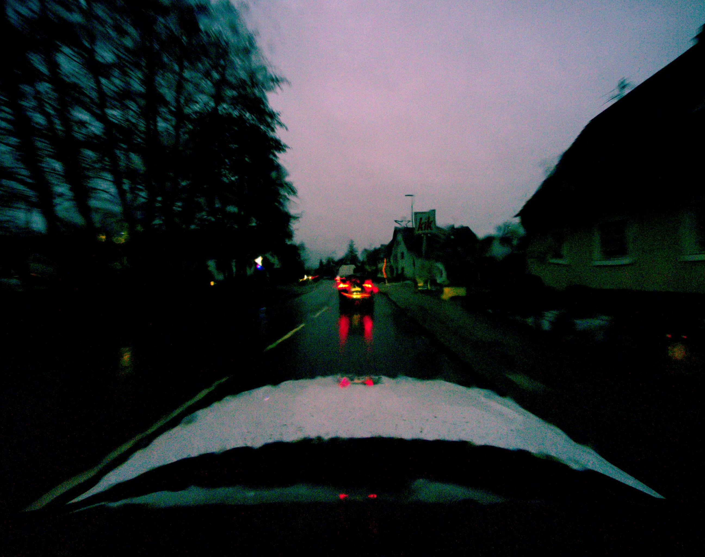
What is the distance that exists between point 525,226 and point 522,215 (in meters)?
0.55

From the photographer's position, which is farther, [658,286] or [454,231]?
[454,231]

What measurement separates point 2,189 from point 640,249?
52.3 ft

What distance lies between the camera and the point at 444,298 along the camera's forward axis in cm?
1528

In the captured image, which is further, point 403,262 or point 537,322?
point 403,262

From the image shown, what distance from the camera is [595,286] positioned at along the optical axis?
29.5ft

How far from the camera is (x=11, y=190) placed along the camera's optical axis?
5840 mm

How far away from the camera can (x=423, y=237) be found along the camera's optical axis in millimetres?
21700

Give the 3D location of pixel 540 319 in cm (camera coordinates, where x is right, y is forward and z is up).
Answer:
(520, 749, -118)

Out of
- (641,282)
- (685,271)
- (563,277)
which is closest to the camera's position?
(685,271)

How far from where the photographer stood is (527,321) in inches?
283

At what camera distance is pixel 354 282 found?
13.0 metres

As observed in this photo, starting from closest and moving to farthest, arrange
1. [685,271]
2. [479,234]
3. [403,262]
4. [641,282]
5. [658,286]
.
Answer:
[685,271] → [658,286] → [641,282] → [479,234] → [403,262]

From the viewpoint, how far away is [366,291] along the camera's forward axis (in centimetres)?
1295

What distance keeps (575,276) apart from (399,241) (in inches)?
1724

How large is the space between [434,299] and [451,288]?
5.01 ft

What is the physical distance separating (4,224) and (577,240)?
18.1 metres

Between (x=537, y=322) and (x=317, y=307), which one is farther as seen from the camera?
(x=317, y=307)

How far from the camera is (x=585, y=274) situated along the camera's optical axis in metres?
9.45

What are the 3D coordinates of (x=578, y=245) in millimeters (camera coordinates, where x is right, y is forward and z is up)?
(8165, 9760, 1144)

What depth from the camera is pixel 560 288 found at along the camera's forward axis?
10.7m

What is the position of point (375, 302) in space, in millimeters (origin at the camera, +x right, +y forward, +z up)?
(882, 12844, -1219)

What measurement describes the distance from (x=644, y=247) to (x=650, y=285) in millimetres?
1057
